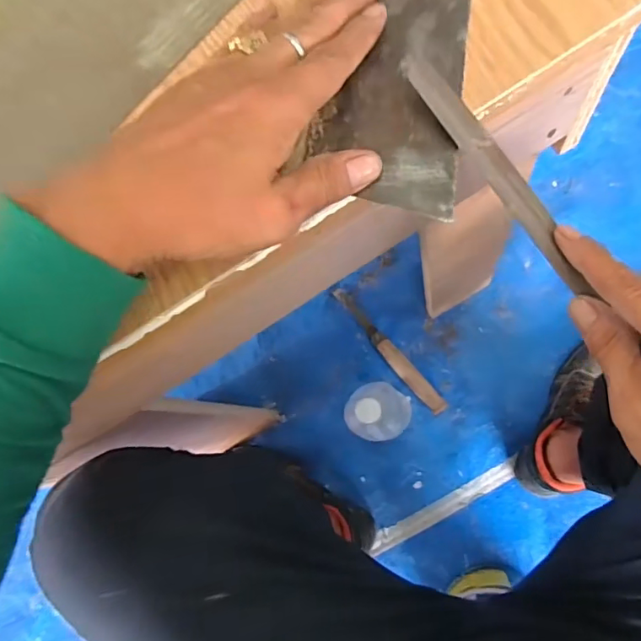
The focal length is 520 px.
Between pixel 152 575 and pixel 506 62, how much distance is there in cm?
42.8

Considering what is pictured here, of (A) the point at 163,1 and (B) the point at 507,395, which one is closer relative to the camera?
(A) the point at 163,1

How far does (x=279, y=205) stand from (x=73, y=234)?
88 mm

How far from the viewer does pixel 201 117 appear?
0.849ft

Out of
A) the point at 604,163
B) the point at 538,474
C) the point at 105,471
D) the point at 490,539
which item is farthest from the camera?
the point at 604,163

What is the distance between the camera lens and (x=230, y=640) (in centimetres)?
42.3

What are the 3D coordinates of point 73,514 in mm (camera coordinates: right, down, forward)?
(-175, 144, 401)

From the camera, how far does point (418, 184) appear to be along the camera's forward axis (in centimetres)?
28.8

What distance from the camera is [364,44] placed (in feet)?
0.947

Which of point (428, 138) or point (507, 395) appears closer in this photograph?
point (428, 138)

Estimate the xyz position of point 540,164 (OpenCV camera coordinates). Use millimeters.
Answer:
(393, -271, 891)

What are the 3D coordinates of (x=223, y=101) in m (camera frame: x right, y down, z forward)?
(-0.042, -0.101, 0.260)

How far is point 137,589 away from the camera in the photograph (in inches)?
15.59

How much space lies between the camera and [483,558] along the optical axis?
0.792m

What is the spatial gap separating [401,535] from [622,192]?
2.306ft

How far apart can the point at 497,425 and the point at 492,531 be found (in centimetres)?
17.2

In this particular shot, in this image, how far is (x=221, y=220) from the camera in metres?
0.254

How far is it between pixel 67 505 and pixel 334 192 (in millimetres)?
306

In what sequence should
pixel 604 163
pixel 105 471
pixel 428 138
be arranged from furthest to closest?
pixel 604 163
pixel 105 471
pixel 428 138

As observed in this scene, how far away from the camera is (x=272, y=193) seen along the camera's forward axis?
25.4cm

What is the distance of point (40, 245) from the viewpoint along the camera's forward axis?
239mm

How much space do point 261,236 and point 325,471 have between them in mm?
686
